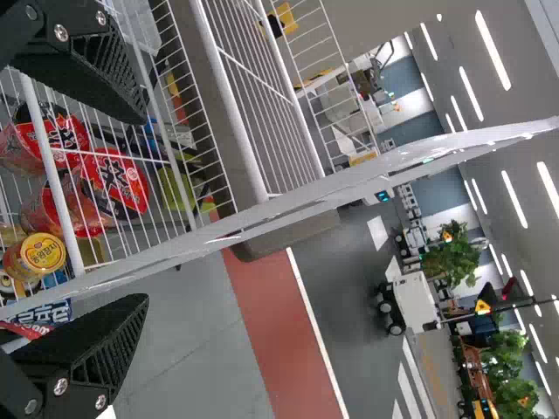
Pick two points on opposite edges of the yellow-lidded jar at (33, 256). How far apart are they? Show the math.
Real size ≈ 7.0 cm
Edge pixels: (25, 239), (43, 275)
Size in pixels = √((43 − 25)² + (275 − 239)²) = 40 px
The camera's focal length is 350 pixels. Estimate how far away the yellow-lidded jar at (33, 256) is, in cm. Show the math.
Distance from the camera = focal length × real size ÷ size in pixels = 350 × 7.0 ÷ 40 = 61.2 cm
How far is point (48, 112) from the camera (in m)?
0.647
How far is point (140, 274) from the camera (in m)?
0.714
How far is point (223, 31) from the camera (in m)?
0.401
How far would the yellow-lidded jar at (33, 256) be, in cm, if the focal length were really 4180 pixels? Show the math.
Distance from the camera = focal length × real size ÷ size in pixels = 4180 × 7.0 ÷ 40 = 731.5 cm
